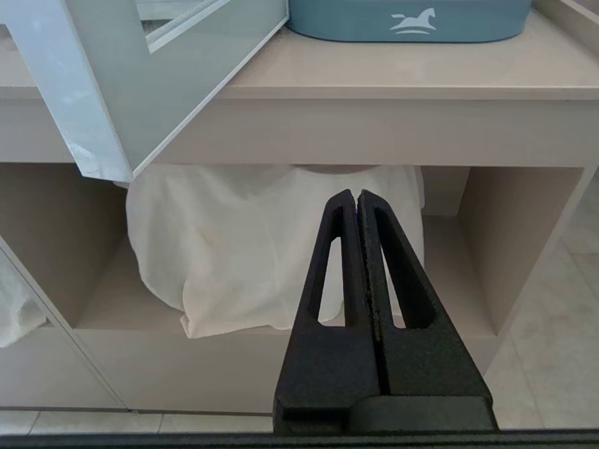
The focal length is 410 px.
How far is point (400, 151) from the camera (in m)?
0.48
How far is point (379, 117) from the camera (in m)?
0.45
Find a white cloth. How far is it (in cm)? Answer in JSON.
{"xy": [225, 219], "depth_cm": 68.7}
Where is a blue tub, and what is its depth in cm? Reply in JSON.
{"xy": [347, 20], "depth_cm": 50.0}
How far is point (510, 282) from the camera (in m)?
0.71
